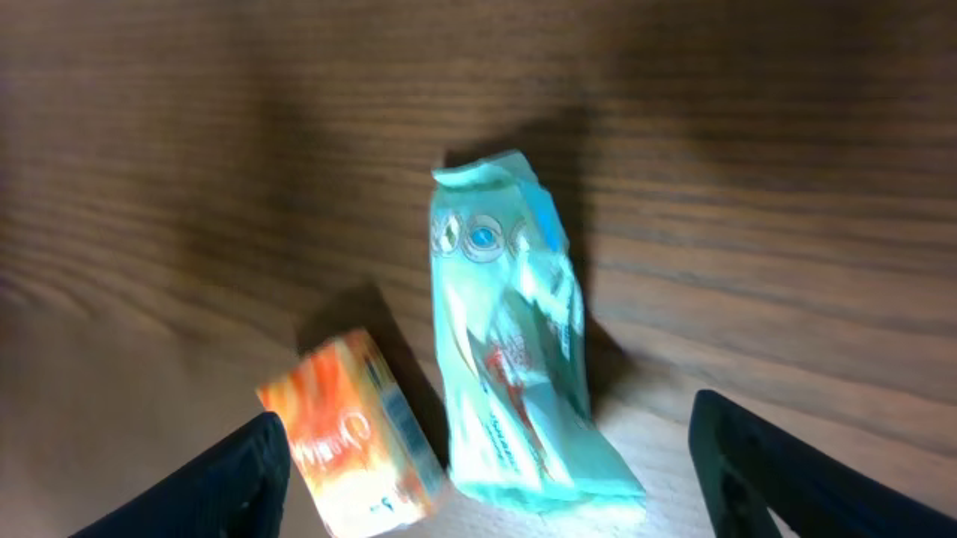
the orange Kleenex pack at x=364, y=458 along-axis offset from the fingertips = 6.3 cm
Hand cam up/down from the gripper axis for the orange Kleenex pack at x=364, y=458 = down
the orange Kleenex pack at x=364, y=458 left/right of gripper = left
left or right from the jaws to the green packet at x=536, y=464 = right
